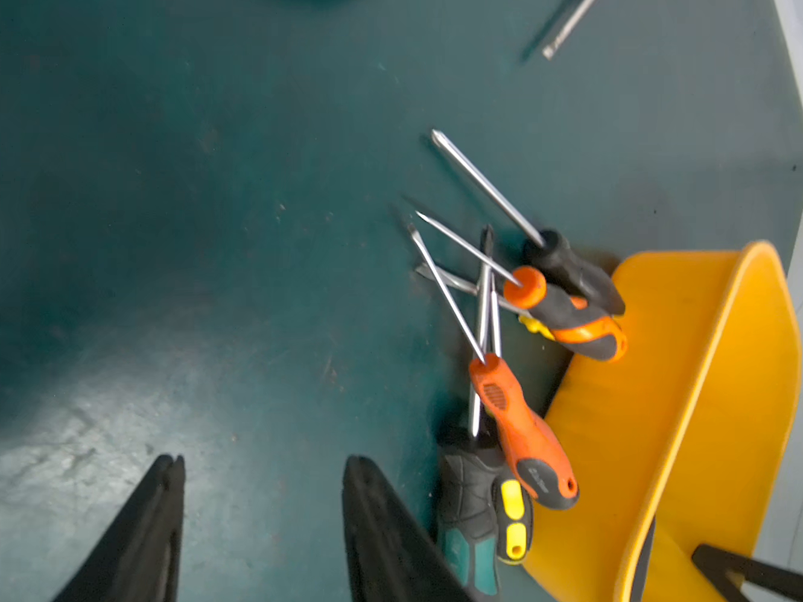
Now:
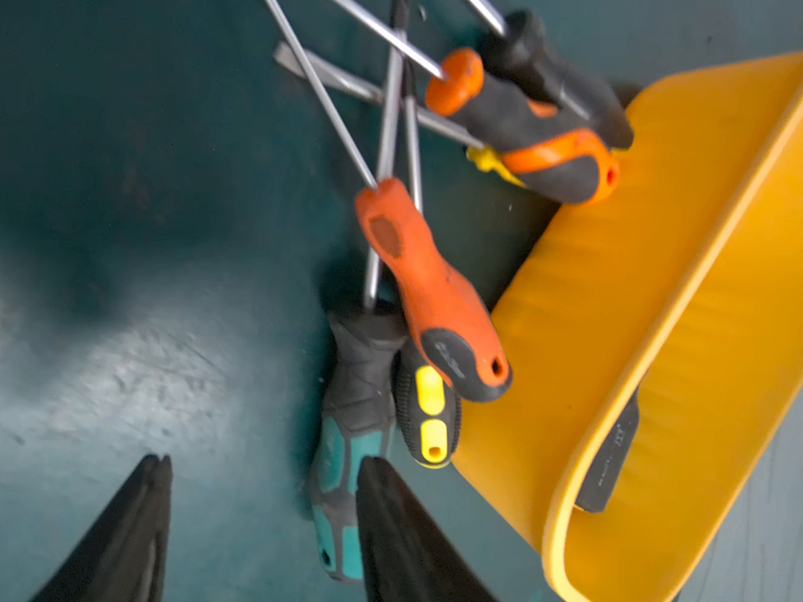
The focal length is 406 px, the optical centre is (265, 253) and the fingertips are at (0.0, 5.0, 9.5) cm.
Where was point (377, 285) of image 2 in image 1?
[479, 424]
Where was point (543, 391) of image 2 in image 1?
[593, 502]
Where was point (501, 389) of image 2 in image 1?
[573, 500]
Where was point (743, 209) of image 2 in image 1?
[708, 370]
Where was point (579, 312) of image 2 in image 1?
[609, 438]
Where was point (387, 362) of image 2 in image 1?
[491, 482]
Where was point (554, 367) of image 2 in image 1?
[597, 482]
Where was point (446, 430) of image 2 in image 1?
[525, 531]
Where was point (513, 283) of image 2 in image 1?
[551, 409]
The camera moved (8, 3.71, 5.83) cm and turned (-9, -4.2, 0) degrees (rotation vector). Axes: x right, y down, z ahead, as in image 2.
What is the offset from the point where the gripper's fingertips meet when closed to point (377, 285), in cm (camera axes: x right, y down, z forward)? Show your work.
In image 1: (479, 424)
Lens distortion: small
With the camera's turn undone = (479, 424) rotated by (9, 4.2, 0) degrees = (506, 358)
Parallax in x = 506 - 377 = 129 px
Pixels from centre = 506 - 265 = 241 px
Depth = (focal length * move right - pixels from centre * move ahead) / parallax = (406 * 8 - 241 * 5.83) / 129 = (3248 - 1405.03) / 129 = 1842.97 / 129 = 14.3 cm
Right of the camera = (x - centre x) * depth / focal length = (377 - 265) * 14.3 / 406 = 3.9 cm
Down from the camera = (y - centre y) * depth / focal length = (285 - 253) * 14.3 / 406 = 1.1 cm
Offset = (right, down, depth) - fingertips = (3.9, 1.1, 14.3) - (0.0, 5.0, 9.5) = (3.9, -3.9, 4.8) cm
Between the fingers? no
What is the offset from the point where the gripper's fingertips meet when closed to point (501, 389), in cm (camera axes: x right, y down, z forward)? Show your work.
In image 1: (573, 500)
Lens distortion: small
With the camera's turn undone = (573, 500) rotated by (9, 4.2, 0) degrees = (595, 431)
Parallax in x = 595 - 501 = 94 px
Pixels from centre = 595 - 265 = 330 px
Depth = (focal length * move right - pixels from centre * move ahead) / parallax = (406 * 8 - 330 * 5.83) / 94 = (3248 - 1923.9) / 94 = 1324.1 / 94 = 14.1 cm
Right of the camera: about 8.2 cm
Down from the camera: about 4.4 cm
Offset = (right, down, depth) - fingertips = (8.2, 4.4, 14.1) - (0.0, 5.0, 9.5) = (8.2, -0.6, 4.6) cm
Between the fingers? no
